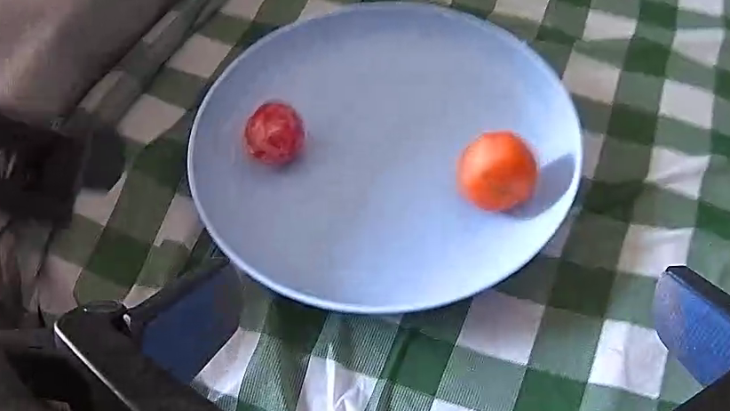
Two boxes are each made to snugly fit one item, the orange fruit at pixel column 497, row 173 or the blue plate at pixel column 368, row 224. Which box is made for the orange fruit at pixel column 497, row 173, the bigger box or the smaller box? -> The smaller box.
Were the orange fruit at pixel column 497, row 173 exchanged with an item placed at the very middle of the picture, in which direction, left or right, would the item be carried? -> Right.
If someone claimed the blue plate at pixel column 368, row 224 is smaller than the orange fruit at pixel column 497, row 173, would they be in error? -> Yes.
